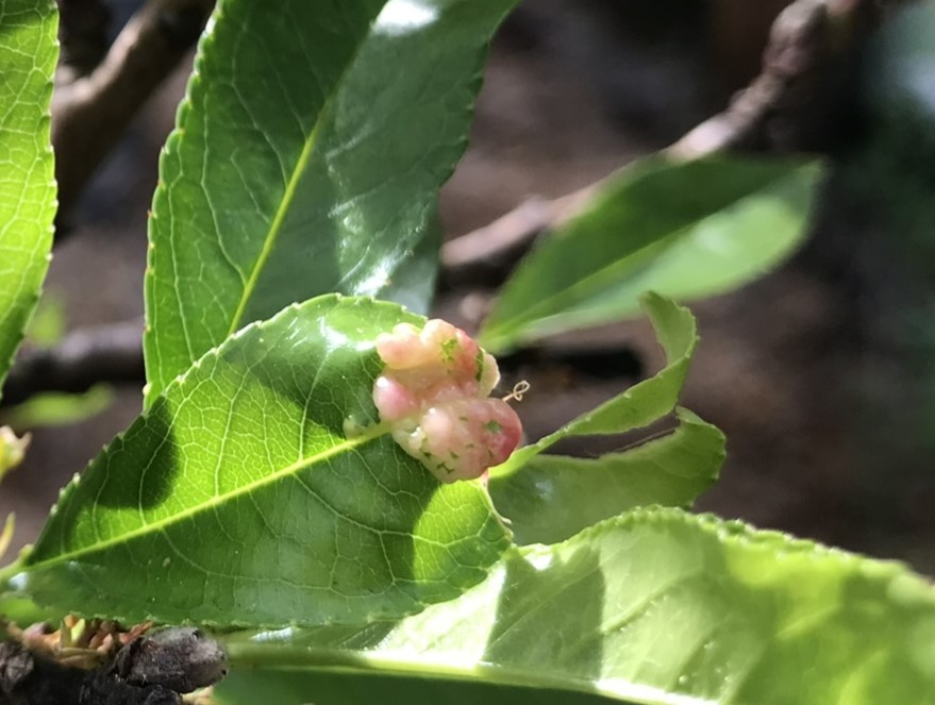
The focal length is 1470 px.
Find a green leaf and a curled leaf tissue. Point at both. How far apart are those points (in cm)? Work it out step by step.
Green leaf: at (267, 496), depth ≈ 15.2 cm
Curled leaf tissue: at (444, 400), depth ≈ 14.7 cm
Offset in the image plane ≈ 2.1 cm
Depth offset = 15.2 − 14.7 = 0.5 cm
Straight-line distance = √(offset in the image plane² + depth offset²) = √(2.1² + 0.5²) = 2.2 cm
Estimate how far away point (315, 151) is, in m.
0.179
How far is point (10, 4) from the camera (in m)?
0.160
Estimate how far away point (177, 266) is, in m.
0.172
